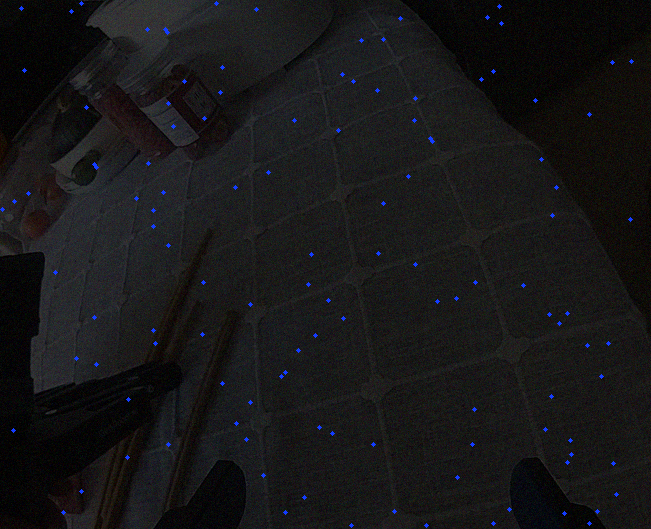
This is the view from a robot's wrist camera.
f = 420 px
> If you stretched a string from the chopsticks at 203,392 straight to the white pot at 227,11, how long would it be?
32.4 cm
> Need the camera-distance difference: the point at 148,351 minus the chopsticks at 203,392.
3.9 cm
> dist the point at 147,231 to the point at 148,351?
13.4 cm
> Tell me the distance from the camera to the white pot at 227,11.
33.0 cm
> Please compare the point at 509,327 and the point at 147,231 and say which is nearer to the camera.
the point at 509,327
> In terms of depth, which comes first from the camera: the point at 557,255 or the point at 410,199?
the point at 557,255
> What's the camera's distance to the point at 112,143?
42.8 cm
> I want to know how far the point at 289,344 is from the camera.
24.4 cm
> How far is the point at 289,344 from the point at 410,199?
11.5 cm
